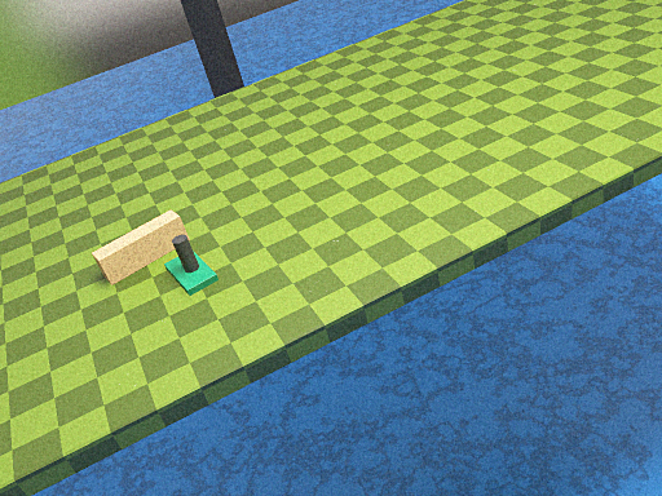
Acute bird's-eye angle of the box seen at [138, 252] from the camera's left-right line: 38°
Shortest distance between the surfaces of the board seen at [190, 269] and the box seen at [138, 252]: 3.2cm
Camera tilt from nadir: 56°
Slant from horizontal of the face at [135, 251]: 90°
